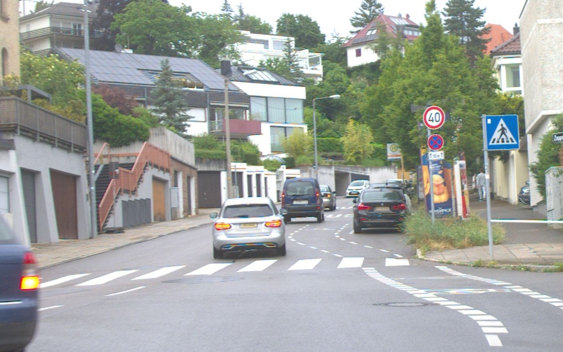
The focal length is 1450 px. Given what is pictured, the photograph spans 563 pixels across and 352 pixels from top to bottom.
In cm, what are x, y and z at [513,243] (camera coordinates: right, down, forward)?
(565, 163, 3498)

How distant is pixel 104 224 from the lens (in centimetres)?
5142

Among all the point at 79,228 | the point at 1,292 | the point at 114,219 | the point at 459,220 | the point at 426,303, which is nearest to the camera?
the point at 1,292

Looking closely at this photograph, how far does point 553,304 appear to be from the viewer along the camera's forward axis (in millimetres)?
18094

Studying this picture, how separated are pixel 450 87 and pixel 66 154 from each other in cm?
1405

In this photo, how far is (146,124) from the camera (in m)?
69.6

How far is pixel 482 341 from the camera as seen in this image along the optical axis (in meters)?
14.0

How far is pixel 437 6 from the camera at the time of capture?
55262mm

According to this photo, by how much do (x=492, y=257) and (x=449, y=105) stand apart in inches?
393

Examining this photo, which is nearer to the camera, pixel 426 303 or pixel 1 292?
pixel 1 292

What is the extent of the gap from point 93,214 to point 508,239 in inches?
799

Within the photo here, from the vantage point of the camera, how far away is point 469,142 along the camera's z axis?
1547 inches

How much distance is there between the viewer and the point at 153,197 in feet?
202

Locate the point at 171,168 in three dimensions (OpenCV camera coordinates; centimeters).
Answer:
(-502, -32, 6664)

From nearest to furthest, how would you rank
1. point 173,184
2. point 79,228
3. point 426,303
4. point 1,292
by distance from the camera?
point 1,292 → point 426,303 → point 79,228 → point 173,184

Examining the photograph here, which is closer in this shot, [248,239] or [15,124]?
[248,239]

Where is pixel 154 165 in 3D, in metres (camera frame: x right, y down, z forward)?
(-5.44, -0.46, 62.10)

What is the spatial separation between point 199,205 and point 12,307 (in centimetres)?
6437

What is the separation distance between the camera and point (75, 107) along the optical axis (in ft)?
164

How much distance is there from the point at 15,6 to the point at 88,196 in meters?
13.0

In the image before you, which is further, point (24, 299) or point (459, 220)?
point (459, 220)

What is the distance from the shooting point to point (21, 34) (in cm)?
6090

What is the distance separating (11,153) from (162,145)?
22940mm
